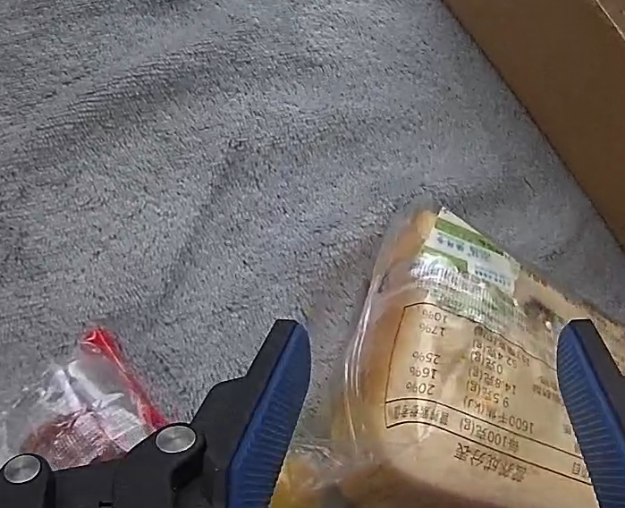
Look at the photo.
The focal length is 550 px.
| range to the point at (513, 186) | 8 inches |
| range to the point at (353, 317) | 7 inches |
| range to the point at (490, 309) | 5 inches |
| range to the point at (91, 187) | 6 inches |
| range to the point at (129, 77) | 7 inches |
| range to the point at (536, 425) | 5 inches |
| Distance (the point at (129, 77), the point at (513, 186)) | 6 inches |
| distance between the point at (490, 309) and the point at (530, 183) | 3 inches |
